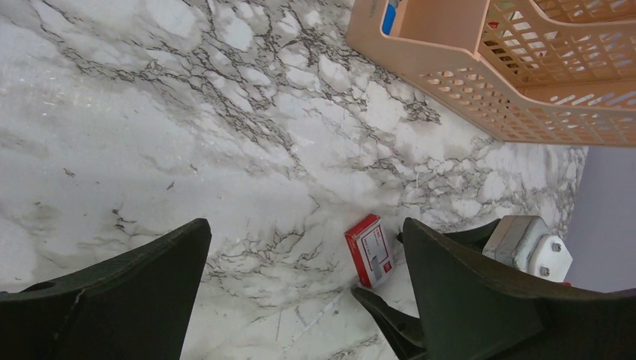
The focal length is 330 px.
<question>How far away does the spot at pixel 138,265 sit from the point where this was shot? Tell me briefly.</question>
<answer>About 90mm.</answer>
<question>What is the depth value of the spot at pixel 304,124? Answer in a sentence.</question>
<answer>The spot at pixel 304,124 sits about 275mm away.</answer>
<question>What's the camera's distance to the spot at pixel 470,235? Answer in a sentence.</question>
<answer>The depth is 288mm.</answer>
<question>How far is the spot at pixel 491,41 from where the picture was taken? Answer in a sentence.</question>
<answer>Its depth is about 381mm.</answer>
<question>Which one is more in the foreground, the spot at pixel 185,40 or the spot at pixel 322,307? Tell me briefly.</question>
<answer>Looks like the spot at pixel 185,40.</answer>
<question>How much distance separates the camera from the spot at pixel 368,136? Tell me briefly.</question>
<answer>Approximately 320mm.</answer>
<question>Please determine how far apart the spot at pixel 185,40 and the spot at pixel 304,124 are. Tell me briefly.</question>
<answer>Best guess: 107mm.</answer>
